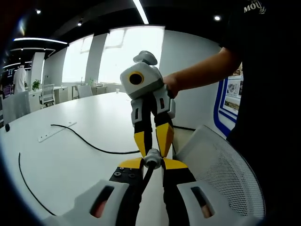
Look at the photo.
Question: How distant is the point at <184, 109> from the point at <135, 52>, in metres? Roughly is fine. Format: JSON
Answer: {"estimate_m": 1.9}

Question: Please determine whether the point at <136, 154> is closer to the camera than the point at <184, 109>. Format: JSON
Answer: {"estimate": true}

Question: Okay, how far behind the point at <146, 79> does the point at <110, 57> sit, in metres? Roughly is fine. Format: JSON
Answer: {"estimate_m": 2.2}

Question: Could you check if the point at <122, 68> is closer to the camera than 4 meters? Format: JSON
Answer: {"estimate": true}

